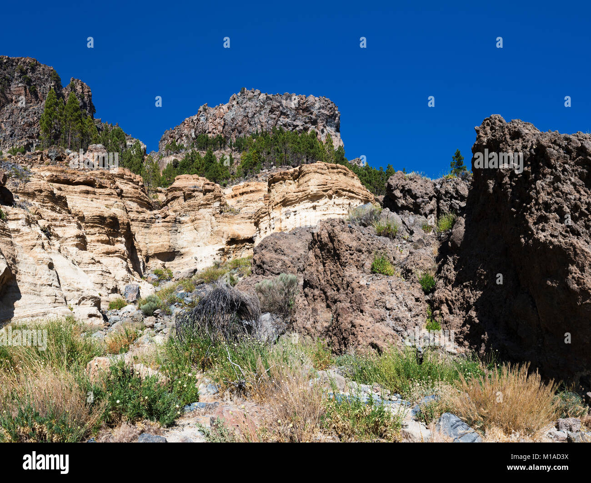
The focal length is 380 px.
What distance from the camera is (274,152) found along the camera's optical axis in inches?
2581

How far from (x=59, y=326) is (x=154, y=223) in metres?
22.5

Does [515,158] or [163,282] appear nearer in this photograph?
[515,158]

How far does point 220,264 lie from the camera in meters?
27.8

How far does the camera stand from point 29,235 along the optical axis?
15.3m

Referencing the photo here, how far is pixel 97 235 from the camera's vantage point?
23703 millimetres

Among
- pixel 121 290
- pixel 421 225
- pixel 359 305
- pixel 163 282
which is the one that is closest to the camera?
pixel 359 305

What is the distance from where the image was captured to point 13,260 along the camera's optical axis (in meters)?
13.6

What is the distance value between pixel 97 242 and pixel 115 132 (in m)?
50.5

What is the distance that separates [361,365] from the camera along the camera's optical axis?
6668 millimetres

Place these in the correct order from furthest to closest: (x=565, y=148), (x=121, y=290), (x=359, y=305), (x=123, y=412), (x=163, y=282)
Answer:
(x=163, y=282), (x=121, y=290), (x=359, y=305), (x=565, y=148), (x=123, y=412)

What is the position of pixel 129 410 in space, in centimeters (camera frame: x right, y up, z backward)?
(-212, -216, -480)

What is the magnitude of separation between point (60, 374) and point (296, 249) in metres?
8.61

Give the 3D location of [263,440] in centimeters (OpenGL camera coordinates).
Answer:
(-35, -219, -414)

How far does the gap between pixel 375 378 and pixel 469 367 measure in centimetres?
150

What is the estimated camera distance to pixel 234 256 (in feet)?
94.9

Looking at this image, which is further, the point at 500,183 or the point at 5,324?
the point at 5,324

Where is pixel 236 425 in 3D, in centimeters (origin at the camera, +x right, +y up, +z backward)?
(-72, -223, -455)

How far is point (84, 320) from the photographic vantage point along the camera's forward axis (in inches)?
571

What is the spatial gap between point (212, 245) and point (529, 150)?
25824 millimetres

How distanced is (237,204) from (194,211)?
145 inches

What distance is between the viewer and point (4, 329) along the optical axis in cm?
971

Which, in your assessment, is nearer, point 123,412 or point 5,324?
point 123,412
